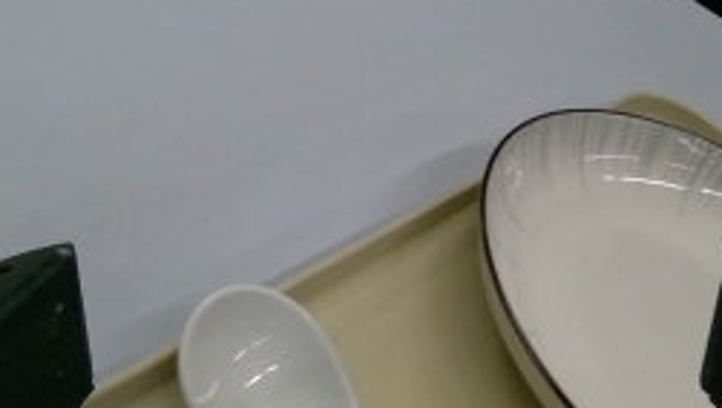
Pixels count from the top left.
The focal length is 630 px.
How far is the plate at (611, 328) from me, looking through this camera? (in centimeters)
Estimated at 22.5 cm.
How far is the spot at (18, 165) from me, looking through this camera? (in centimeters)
Estimated at 19.8 cm.
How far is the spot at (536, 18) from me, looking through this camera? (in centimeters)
Estimated at 39.3 cm.
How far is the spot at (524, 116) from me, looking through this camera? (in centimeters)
Estimated at 31.1 cm.
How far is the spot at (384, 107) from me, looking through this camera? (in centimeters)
Estimated at 28.0 cm.
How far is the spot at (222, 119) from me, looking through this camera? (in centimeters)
Estimated at 24.3 cm.
